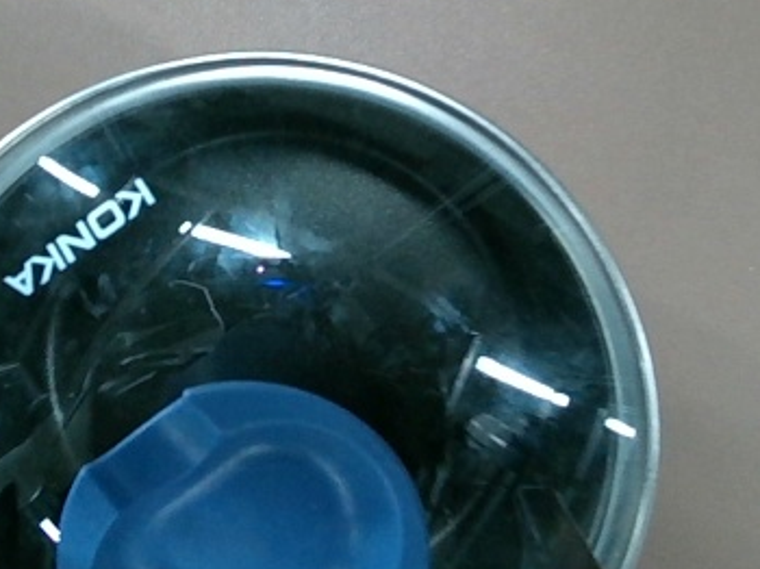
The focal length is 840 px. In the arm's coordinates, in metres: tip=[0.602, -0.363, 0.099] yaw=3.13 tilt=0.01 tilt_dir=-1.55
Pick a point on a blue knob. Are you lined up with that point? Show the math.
Blue knob: at (244, 544)
Spot straight below the gripper: (268, 503)
Offset right in the image: about -0.002 m
Offset up in the image: about 0.005 m (measured in the arm's xy plane; from this camera angle, the point appears below the landing spot)
Image right, in the arm's axes = (cos(yaw), sin(yaw)) = (cos(3.13), sin(3.13)) = (-1.000, 0.012)
Image up, in the arm's axes = (-sin(yaw), cos(yaw)) = (-0.012, -1.000)
Move = offset right * image right + offset up * image up = -0.002 * (-1.000, 0.012) + 0.005 * (-0.012, -1.000) = (0.002, -0.005) m
Goal = tip + move = (0.602, -0.363) + (0.002, -0.005) = (0.604, -0.368) m
Length of the move = sqrt(0.002^2 + (-0.005)^2) = 0.005 m
Lined up (within 0.02 m)? 0.005 < 0.02, so yes
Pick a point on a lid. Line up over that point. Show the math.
Lid: at (307, 224)
Spot straight below the gripper: (268, 503)
Offset right in the image: about 0.008 m
Offset up in the image: about 0.051 m
Image right, in the arm's axes = (cos(yaw), sin(yaw)) = (cos(3.13), sin(3.13)) = (-1.000, 0.012)
Image up, in the arm's axes = (-sin(yaw), cos(yaw)) = (-0.012, -1.000)
Move = offset right * image right + offset up * image up = 0.008 * (-1.000, 0.012) + 0.051 * (-0.012, -1.000) = (-0.009, -0.051) m
Goal = tip + move = (0.602, -0.363) + (-0.009, -0.051) = (0.593, -0.414) m
Length of the move = sqrt((-0.009)^2 + (-0.051)^2) = 0.052 m
Lined up to begin with (within 0.02 m)? 0.052 >= 0.02, so no
